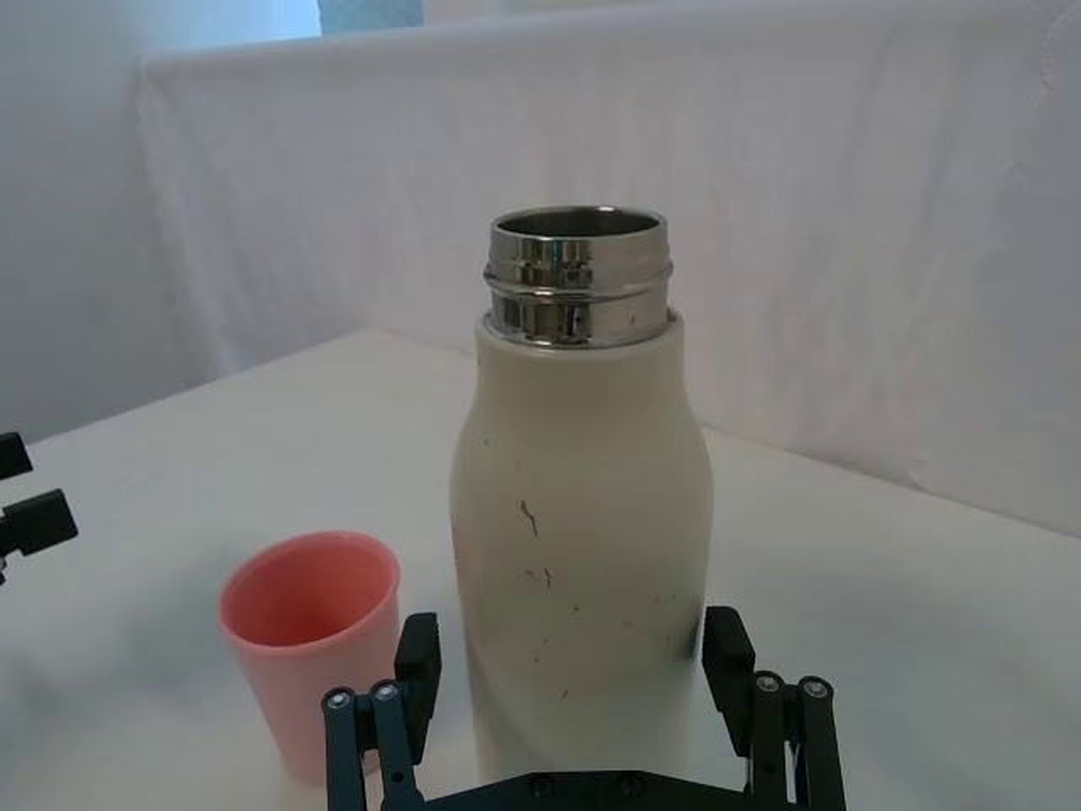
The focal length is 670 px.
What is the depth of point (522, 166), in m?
0.547
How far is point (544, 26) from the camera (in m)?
0.489
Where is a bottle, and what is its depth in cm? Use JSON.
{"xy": [583, 480], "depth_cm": 13.9}
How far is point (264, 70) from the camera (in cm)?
69.6
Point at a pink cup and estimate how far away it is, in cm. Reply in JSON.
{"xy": [309, 609], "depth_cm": 28.8}
